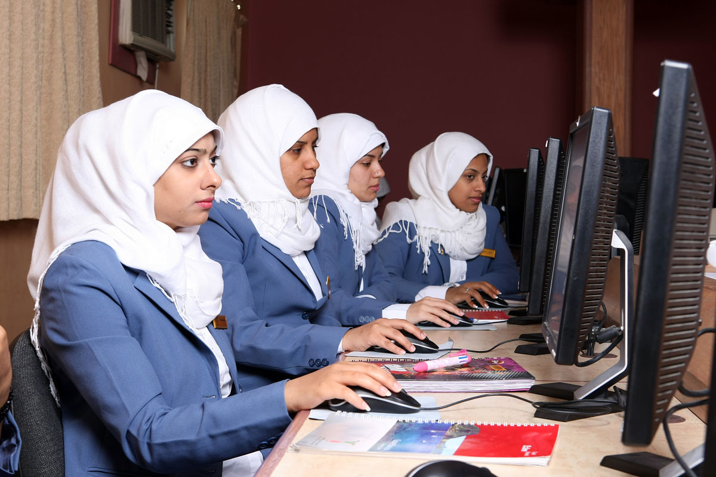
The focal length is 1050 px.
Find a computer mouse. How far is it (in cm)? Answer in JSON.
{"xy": [379, 402], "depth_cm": 123.9}
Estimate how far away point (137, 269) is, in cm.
134.8
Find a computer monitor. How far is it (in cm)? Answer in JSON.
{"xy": [583, 236], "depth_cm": 115.6}
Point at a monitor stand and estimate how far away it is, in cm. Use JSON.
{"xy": [613, 371], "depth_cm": 125.6}
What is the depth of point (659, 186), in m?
0.884
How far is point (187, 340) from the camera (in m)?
1.410
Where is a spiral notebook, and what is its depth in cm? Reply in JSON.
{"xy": [433, 440], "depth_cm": 114.0}
